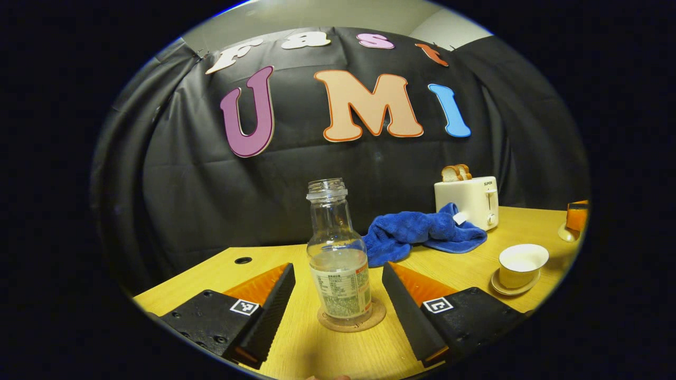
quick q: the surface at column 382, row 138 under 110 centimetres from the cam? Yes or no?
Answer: Yes.
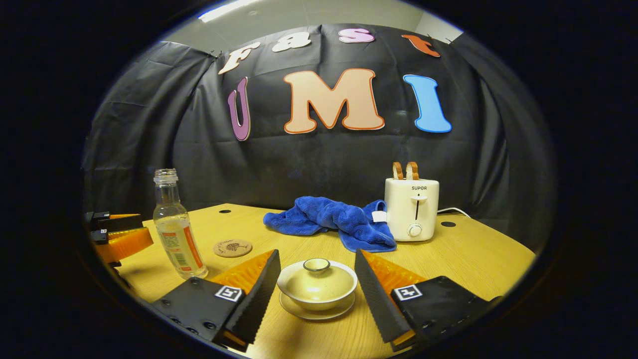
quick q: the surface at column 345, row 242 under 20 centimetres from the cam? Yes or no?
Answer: No.
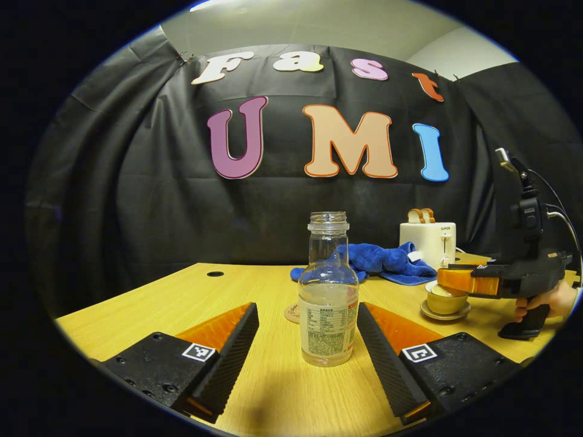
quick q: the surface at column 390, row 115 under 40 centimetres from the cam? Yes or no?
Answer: No.
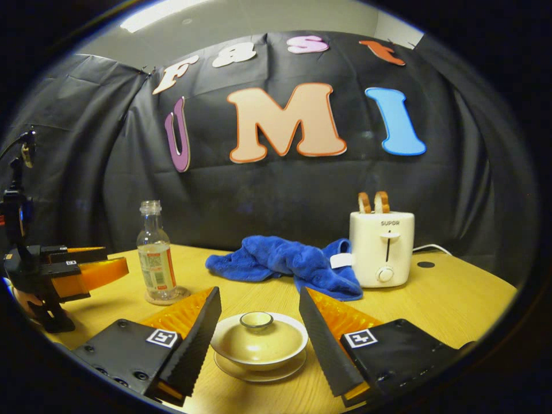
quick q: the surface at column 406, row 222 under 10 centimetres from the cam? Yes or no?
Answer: No.
